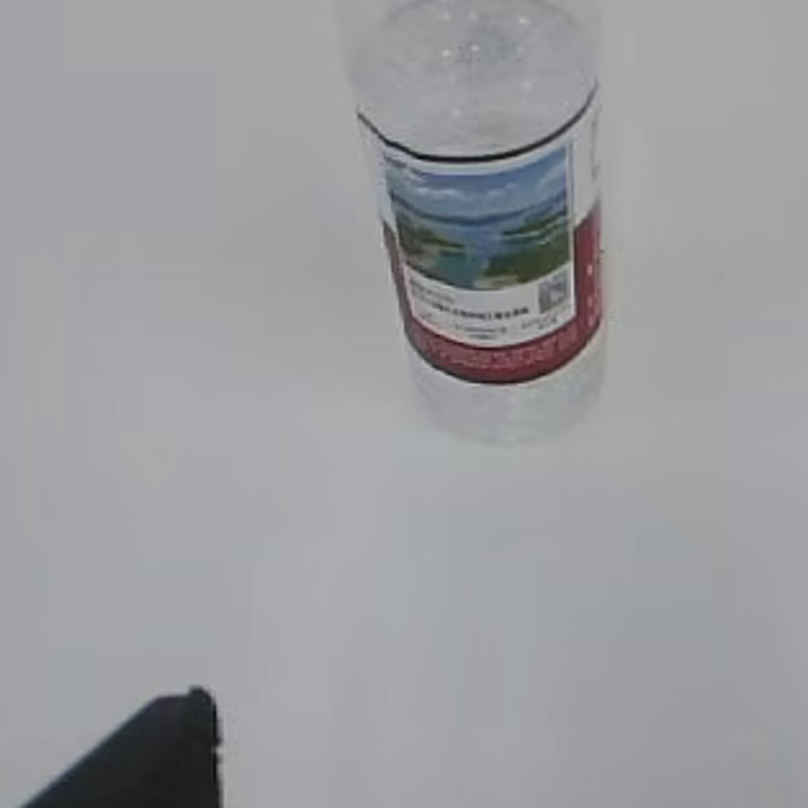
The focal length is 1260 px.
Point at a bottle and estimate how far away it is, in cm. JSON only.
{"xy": [469, 24], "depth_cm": 29.1}
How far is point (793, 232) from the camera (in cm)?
44.1
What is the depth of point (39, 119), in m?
0.483
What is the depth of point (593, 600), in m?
0.366
